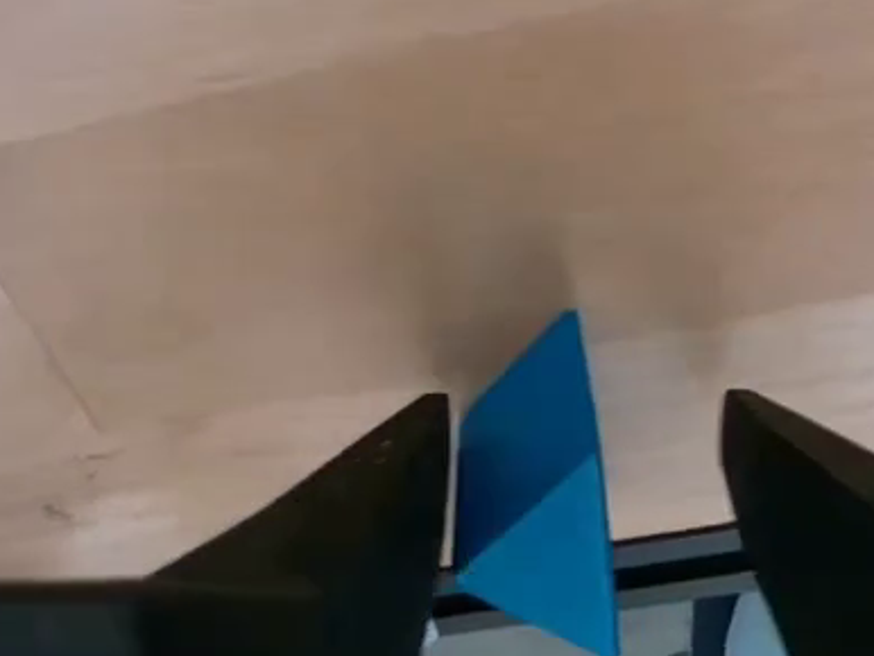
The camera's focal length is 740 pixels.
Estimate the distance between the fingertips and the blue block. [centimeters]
2.1 cm
